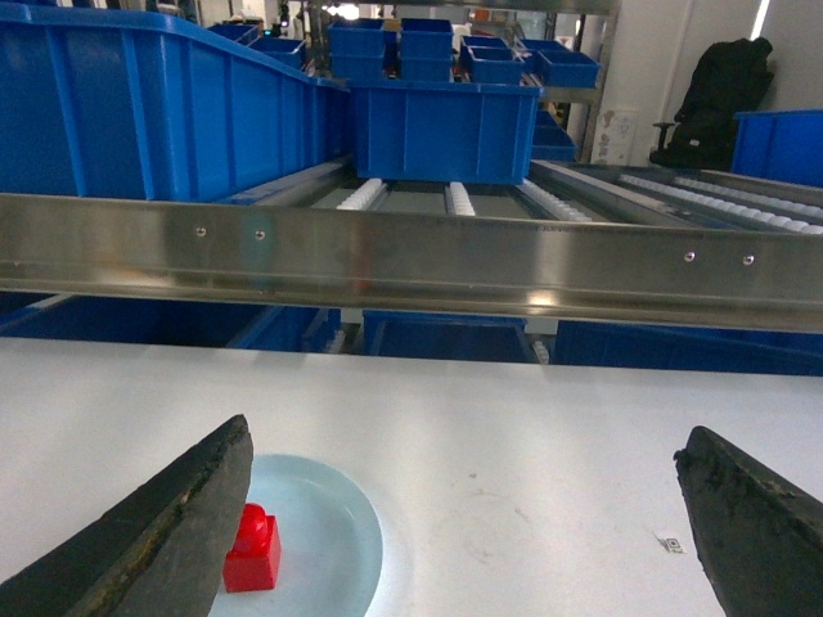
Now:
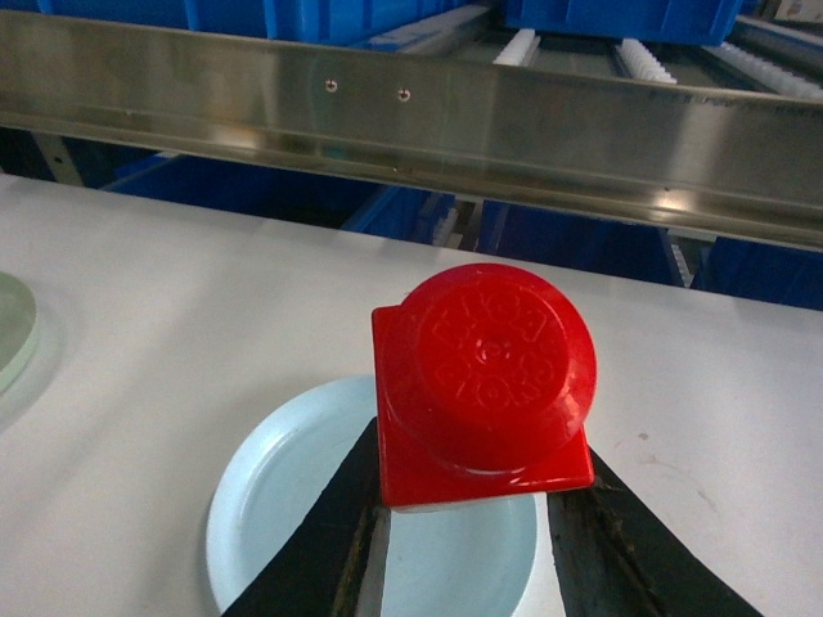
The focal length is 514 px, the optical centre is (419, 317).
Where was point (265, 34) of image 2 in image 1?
[144, 195]
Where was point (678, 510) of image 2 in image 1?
[500, 526]
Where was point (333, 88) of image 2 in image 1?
[203, 233]
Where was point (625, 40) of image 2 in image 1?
[452, 183]
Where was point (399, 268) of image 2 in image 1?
[271, 373]
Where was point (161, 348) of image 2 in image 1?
[44, 465]
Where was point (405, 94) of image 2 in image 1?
[261, 234]
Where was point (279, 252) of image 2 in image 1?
[161, 371]
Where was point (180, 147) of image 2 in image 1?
[66, 289]
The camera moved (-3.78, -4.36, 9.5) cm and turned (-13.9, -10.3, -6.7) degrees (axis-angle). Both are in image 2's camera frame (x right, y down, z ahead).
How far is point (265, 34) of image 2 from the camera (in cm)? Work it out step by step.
Match in image 1: (144, 195)
Lens distortion: small
Corrected for the turn = (144, 195) rotated by (13.9, 10.3, 6.7) degrees = (257, 40)
Disparity in x = 257 - 265 = -8 px, too small to triangulate
Depth: about 37.6 cm
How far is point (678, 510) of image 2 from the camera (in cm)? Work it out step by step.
Match in image 1: (500, 526)
Lens distortion: small
Corrected for the turn = (500, 526) rotated by (13.9, 10.3, 6.7) degrees = (572, 410)
Disparity in x = 572 - 678 = -106 px
Pixels from centre = 572 - 419 = 153 px
Depth = (focal length * move right - pixels from centre * move ahead) / disparity = (514 * (-3.78) - 153 * 9.5) / (-106) = (-1942.92 - 1453.5) / (-106) = -3396.42 / (-106) = 32.0 cm
